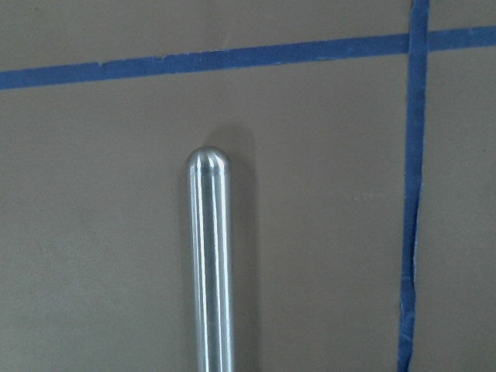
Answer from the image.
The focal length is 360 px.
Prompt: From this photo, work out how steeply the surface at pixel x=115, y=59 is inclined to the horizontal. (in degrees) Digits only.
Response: 0

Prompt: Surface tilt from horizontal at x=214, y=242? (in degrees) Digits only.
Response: 9

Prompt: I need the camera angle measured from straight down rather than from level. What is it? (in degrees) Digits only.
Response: 17

